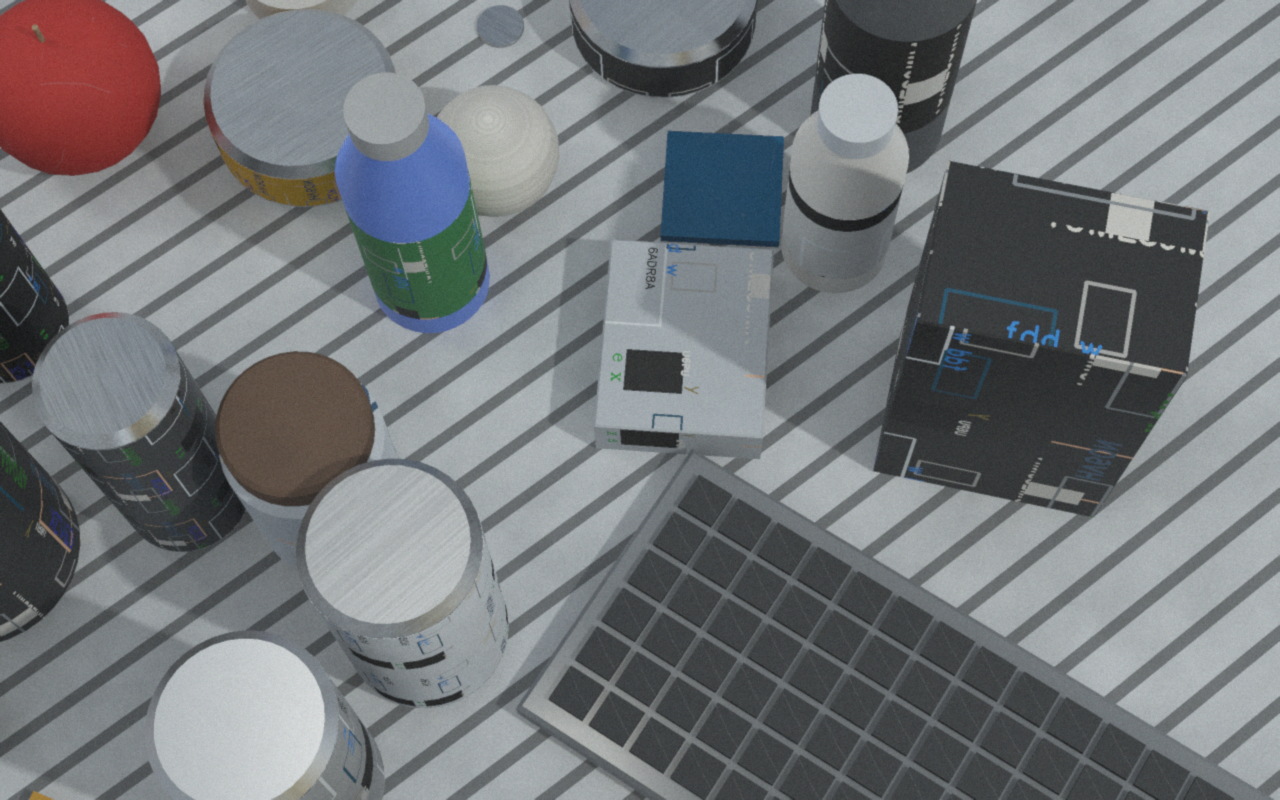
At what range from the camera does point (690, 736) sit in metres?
0.76

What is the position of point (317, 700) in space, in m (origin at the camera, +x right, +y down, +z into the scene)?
(-0.110, 0.102, 0.660)

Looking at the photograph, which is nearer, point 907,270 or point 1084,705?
point 1084,705

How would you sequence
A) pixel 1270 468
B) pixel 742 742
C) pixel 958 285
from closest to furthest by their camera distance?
1. pixel 958 285
2. pixel 742 742
3. pixel 1270 468

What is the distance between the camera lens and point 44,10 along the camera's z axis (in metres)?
0.82

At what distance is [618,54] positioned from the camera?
0.85 metres

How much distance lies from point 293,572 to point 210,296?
0.13 meters

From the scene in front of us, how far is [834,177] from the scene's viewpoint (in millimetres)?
759

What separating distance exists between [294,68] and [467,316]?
13.4 cm

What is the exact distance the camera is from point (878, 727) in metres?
0.76

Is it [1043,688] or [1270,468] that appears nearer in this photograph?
[1043,688]

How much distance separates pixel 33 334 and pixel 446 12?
24.1cm

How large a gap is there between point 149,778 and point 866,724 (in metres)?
0.28

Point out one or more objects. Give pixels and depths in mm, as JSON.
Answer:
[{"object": "ball", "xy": [504, 147], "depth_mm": 813}, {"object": "bottle", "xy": [411, 206], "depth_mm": 738}]

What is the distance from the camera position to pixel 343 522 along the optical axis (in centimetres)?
68.3

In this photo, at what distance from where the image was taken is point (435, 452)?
32.35 inches

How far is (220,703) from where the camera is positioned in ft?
2.17

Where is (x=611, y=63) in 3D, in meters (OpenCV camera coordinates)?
(-0.013, -0.150, 0.863)
